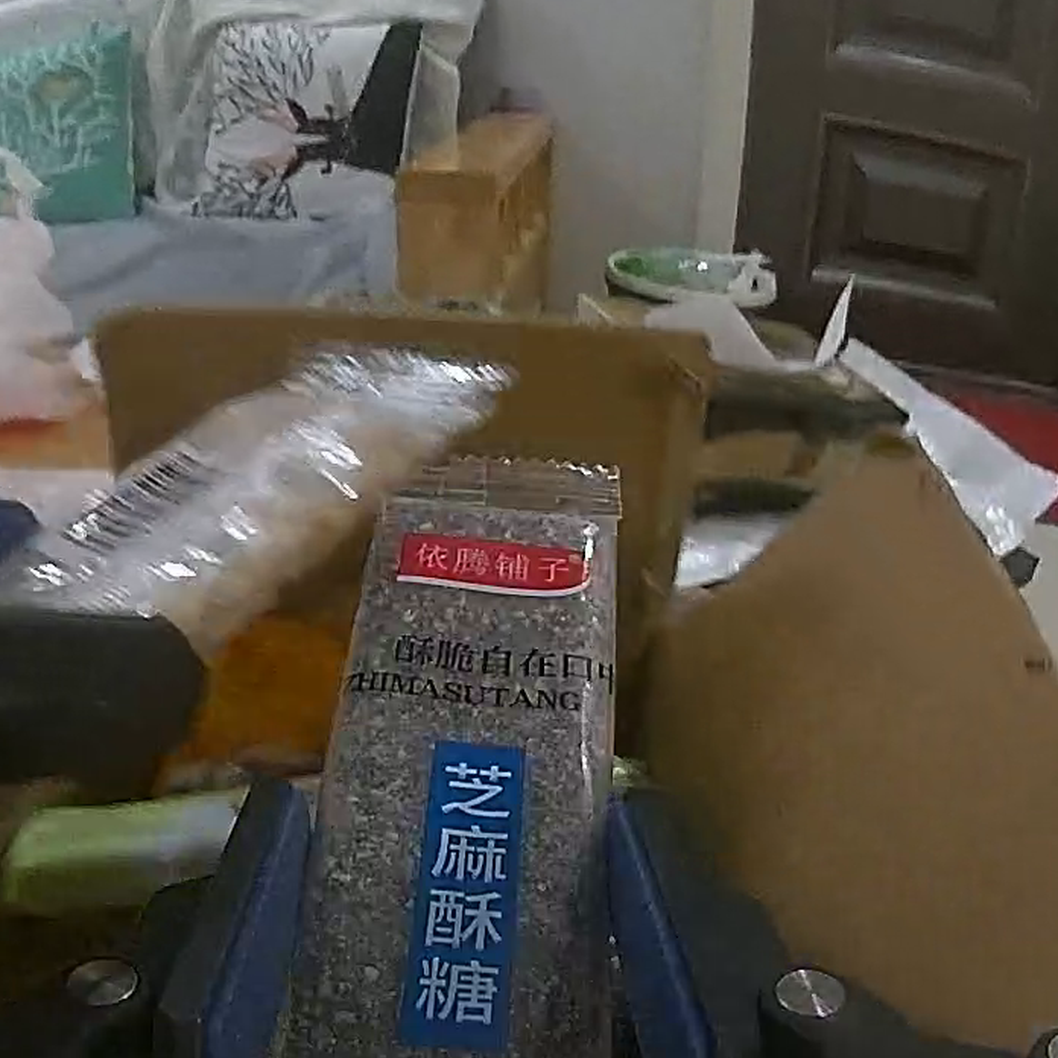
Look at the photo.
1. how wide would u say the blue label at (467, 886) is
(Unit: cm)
1.4 centimeters
